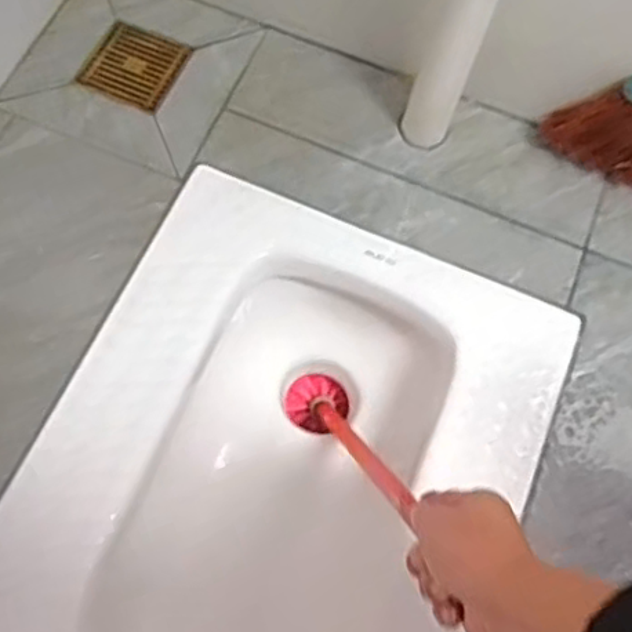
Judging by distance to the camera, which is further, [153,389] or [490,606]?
[153,389]

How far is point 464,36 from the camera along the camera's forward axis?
728mm

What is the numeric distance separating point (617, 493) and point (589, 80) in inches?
16.44

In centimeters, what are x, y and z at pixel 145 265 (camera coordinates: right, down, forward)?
(-16.7, -5.0, 78.4)

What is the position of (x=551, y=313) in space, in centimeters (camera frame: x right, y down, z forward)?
(22.6, -0.3, 79.0)

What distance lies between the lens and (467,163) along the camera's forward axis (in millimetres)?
865

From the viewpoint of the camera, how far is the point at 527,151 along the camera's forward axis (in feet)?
2.861

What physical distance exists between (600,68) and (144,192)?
0.490m

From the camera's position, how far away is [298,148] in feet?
2.803

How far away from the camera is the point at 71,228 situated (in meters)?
0.793

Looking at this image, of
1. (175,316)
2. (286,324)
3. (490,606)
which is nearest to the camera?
(490,606)

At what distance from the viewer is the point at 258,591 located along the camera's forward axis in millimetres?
729

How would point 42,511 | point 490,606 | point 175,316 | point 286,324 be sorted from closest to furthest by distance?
1. point 490,606
2. point 42,511
3. point 175,316
4. point 286,324

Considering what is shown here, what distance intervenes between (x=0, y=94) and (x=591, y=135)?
0.629m

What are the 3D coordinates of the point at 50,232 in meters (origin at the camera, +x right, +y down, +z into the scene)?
(-0.265, -0.083, 0.792)

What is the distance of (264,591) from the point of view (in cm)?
73.0

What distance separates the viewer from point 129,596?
703 mm

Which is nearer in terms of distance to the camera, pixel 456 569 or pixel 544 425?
pixel 456 569

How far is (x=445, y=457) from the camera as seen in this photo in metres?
0.746

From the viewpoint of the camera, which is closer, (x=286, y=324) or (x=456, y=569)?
(x=456, y=569)

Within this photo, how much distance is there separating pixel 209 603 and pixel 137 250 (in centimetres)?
33.0

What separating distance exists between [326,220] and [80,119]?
0.941 ft

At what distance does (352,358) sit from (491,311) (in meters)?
0.181
